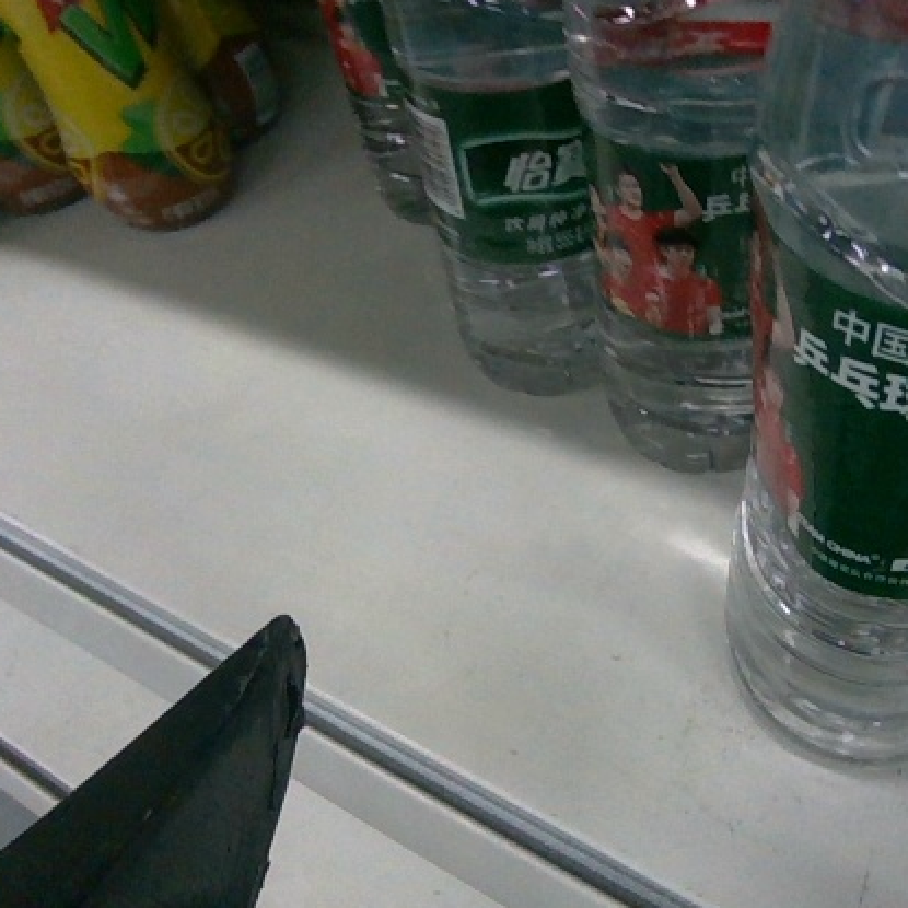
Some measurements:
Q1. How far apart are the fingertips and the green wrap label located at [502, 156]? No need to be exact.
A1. Close to 7 in.

